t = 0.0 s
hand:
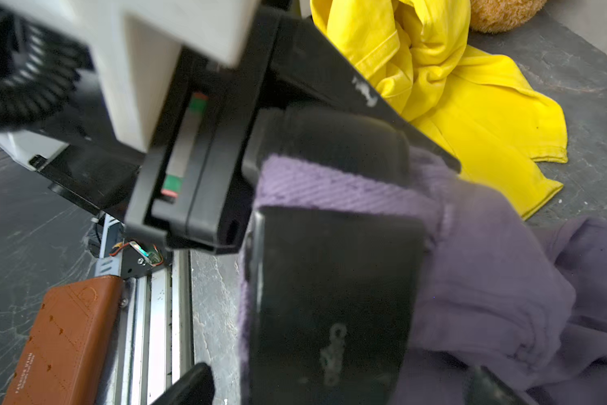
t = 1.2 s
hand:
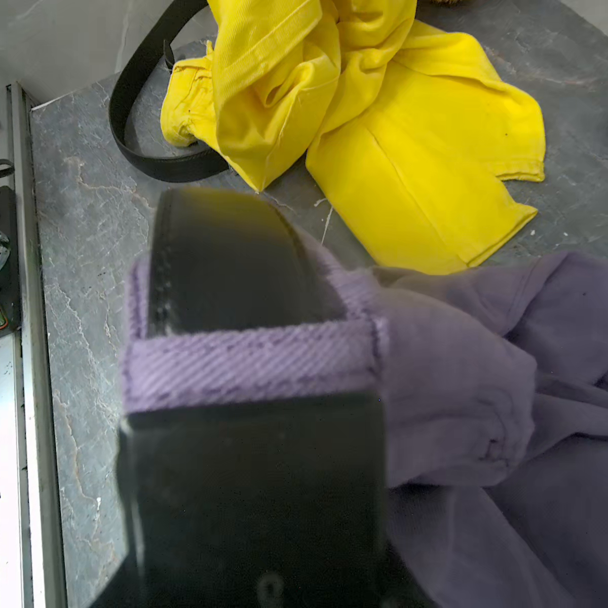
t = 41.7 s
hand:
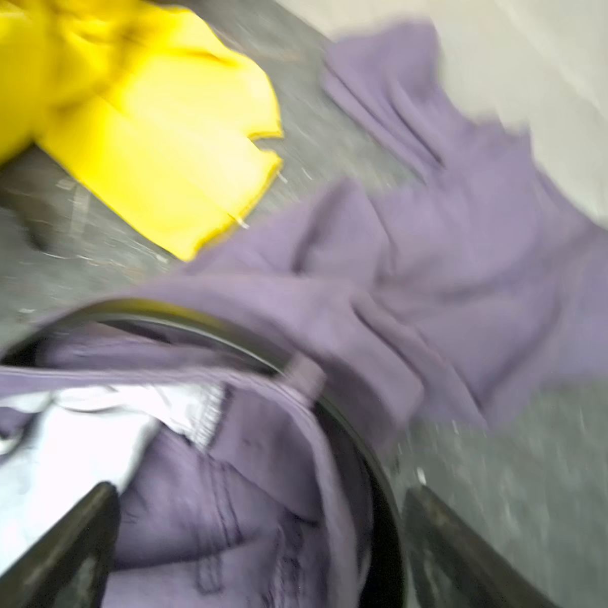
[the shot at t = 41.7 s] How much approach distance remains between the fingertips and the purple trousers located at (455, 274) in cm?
about 22.1 cm

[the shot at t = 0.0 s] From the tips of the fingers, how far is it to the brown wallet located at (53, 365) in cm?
about 40.4 cm

